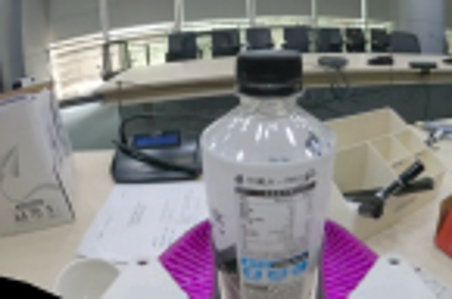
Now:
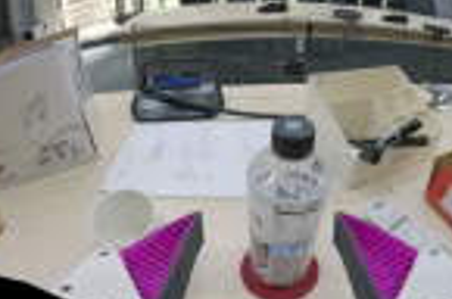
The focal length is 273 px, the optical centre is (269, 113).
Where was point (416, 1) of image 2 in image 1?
[399, 41]
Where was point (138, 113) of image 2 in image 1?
[118, 174]
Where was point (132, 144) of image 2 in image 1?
[110, 207]
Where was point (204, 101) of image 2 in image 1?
[185, 161]
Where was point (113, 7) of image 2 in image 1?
[101, 64]
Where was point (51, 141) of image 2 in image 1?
[25, 199]
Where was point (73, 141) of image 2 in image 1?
[48, 201]
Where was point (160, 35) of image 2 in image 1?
[145, 93]
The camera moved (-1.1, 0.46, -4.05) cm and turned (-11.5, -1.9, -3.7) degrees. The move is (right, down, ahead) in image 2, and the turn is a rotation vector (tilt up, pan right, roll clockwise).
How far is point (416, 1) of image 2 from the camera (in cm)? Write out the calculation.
Same point in image 1: (399, 41)
Lens distortion: too large to triangulate
Estimated depth ≈ 289.6 cm
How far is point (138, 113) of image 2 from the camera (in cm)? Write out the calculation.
Same point in image 1: (118, 174)
Lens distortion: too large to triangulate
Estimated depth ≈ 54.5 cm
